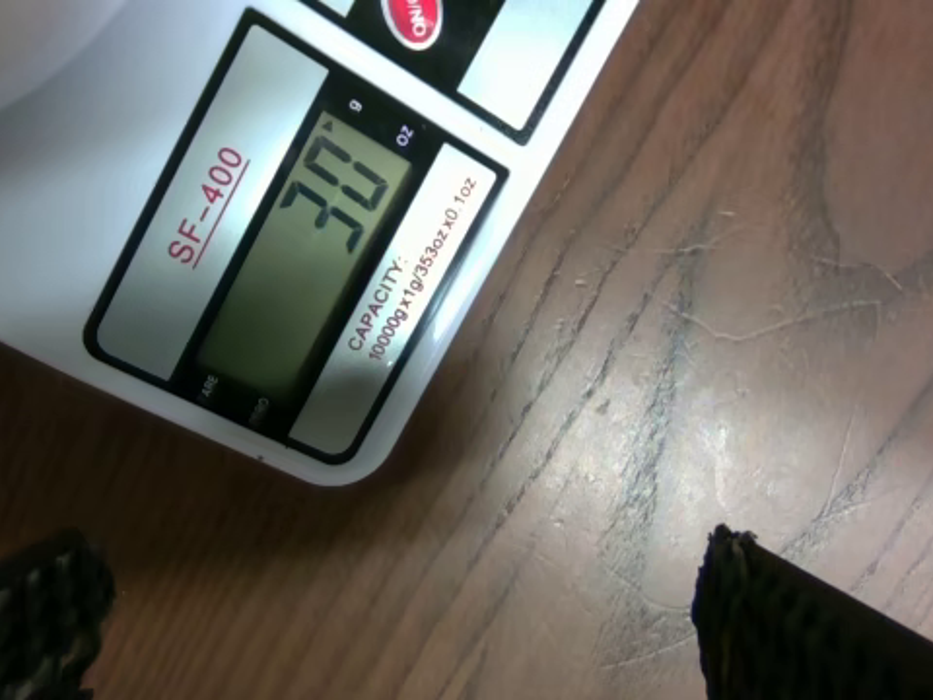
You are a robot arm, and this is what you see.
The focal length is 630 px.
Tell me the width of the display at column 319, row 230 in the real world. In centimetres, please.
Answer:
It's about 2.0 cm across.
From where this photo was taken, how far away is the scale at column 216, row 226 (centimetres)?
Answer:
Roughly 11.6 cm from the viewpoint.
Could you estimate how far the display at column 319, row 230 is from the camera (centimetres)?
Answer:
Somewhere near 12.0 cm.
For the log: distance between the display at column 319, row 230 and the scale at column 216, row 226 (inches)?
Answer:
About 0.7 in apart.
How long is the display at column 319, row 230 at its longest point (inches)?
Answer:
It measures roughly 2.1 in.
